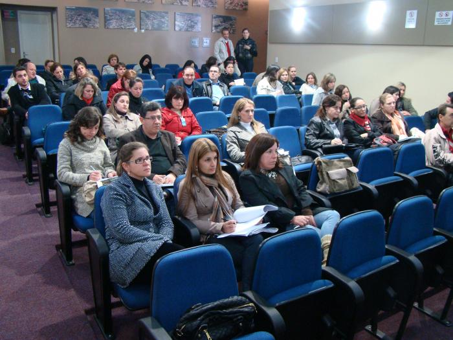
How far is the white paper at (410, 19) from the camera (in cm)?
803.9
